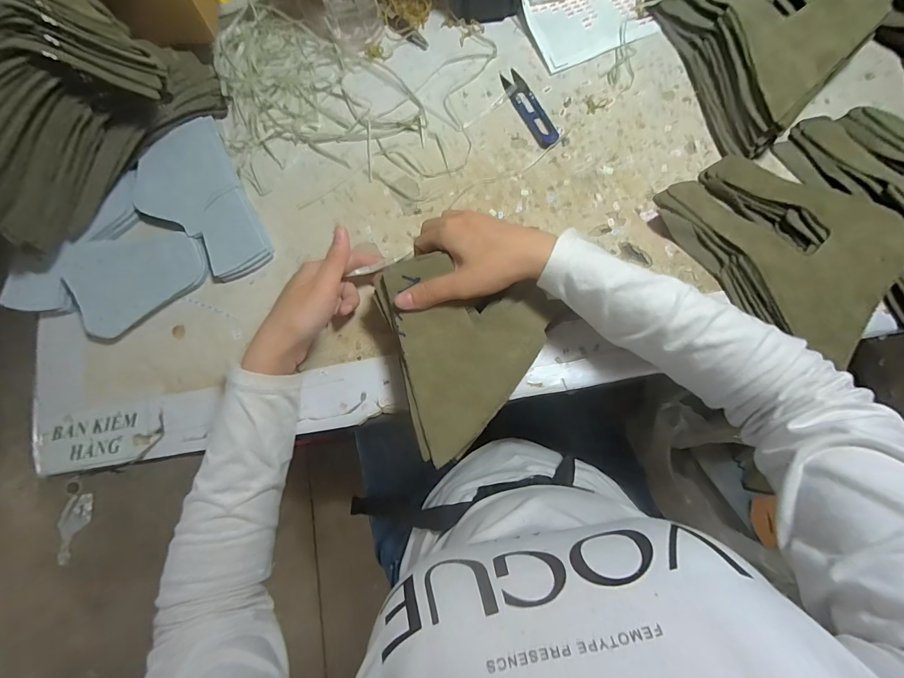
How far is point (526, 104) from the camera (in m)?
0.406
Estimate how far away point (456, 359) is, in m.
0.301
